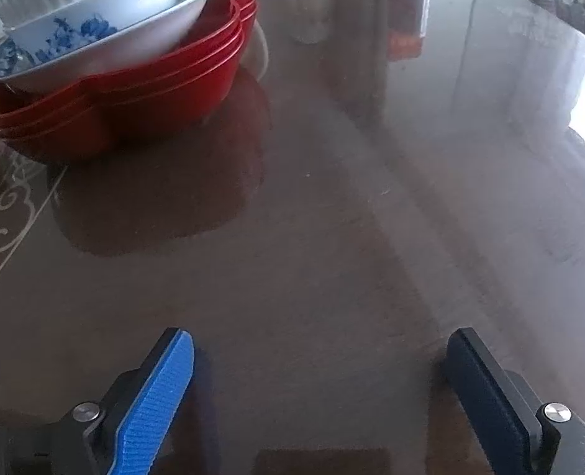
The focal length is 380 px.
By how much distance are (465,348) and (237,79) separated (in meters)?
0.200

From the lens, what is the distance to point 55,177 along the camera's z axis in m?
0.185

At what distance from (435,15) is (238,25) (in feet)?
0.713

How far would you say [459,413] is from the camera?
104 millimetres

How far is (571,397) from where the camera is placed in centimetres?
10.0

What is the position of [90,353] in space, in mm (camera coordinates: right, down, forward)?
(-76, 43, 124)

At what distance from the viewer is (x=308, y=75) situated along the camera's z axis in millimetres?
223

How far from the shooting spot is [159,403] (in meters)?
0.089

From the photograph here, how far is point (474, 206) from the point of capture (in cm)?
15.3

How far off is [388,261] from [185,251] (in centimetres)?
7.9

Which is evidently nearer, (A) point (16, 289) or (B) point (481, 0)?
(A) point (16, 289)

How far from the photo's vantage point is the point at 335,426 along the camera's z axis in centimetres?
10.7

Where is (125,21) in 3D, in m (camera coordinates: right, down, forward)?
(-0.082, -0.103, 0.150)

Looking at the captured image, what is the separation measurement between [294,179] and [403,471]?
12.5 centimetres

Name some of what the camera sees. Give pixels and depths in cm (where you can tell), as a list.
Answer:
- glass-topped table (444, 194)
- blue-and-white bowl (102, 32): 14.8 cm

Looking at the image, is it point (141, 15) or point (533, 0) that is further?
point (533, 0)

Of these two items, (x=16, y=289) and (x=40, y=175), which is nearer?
(x=16, y=289)

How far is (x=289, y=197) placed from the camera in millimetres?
162
